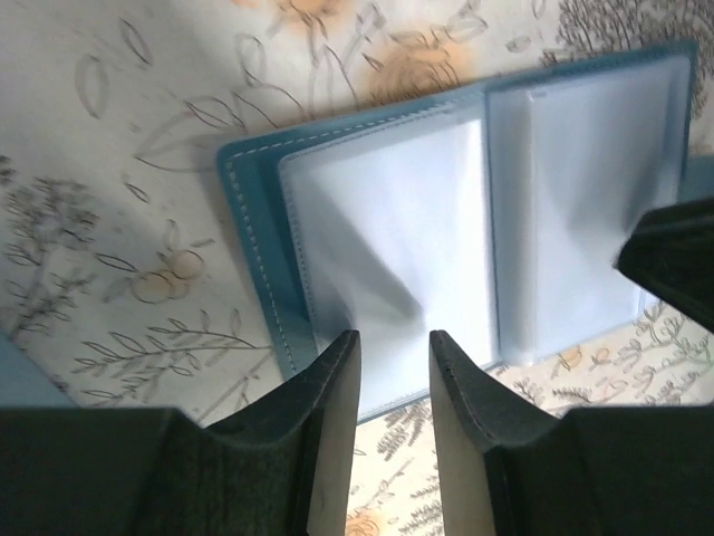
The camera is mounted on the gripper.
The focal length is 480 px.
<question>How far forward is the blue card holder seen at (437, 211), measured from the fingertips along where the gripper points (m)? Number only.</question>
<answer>0.026</answer>
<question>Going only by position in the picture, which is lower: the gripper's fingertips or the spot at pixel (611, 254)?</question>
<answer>The gripper's fingertips</answer>
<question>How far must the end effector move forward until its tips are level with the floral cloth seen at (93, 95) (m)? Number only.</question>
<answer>0.015</answer>
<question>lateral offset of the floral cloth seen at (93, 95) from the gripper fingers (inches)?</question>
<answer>left 2.6</answer>
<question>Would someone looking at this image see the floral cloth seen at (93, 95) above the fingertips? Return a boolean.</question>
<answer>True</answer>
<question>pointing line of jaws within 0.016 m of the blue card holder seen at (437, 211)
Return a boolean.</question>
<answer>False</answer>
